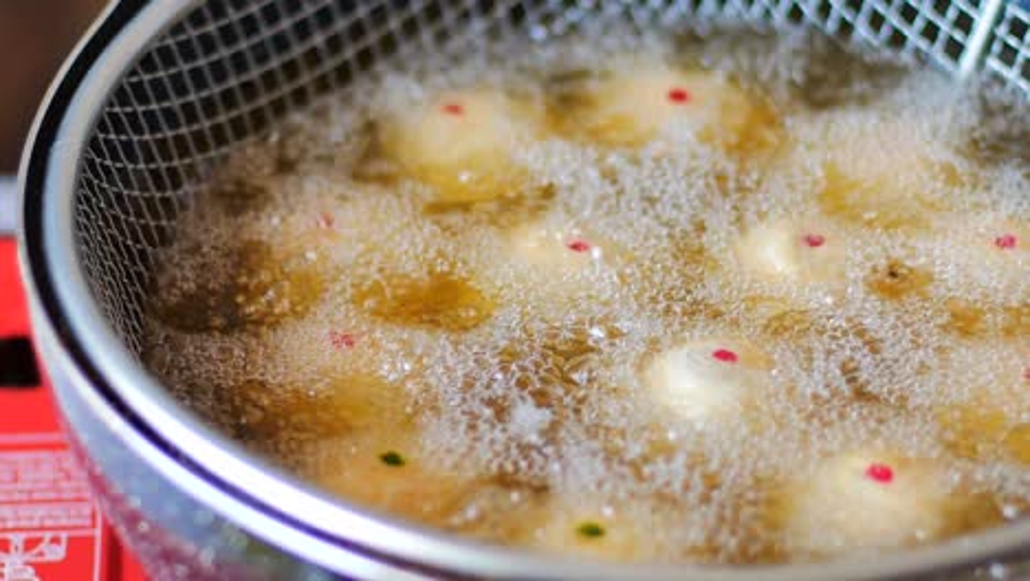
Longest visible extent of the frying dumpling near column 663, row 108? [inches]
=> 2.4in.
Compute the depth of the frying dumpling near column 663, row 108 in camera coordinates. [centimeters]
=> 56.5cm.
